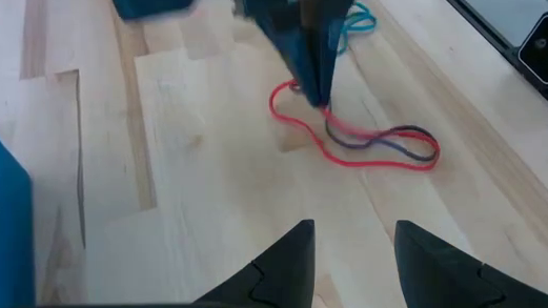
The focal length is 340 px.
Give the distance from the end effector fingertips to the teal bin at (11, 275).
About 18.3cm
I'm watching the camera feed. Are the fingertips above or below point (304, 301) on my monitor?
Above
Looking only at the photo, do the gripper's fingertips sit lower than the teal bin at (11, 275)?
No
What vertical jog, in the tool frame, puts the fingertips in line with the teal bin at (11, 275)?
5.1cm down
